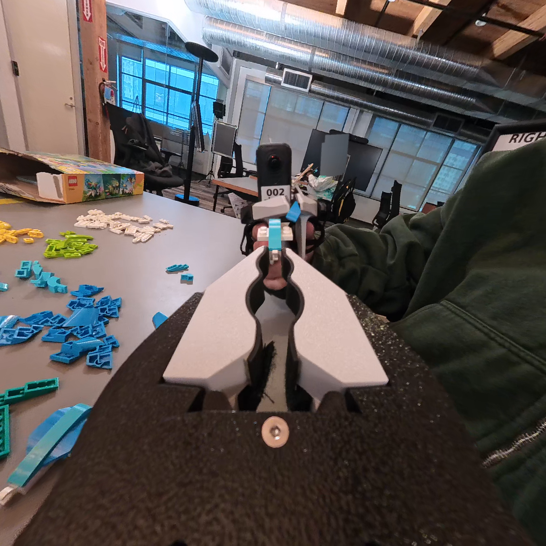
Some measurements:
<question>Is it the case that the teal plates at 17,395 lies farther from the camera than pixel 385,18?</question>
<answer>No.</answer>
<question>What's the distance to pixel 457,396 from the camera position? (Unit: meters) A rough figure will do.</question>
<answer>Roughly 0.20 meters.</answer>
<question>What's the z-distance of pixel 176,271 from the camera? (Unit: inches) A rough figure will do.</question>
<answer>Roughly 14 inches.</answer>
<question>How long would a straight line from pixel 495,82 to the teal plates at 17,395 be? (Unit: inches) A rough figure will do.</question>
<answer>Roughly 229 inches.</answer>
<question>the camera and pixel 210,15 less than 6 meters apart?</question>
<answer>Yes.</answer>
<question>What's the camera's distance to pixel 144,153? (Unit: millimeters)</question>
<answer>Roughly 2240 millimeters.</answer>
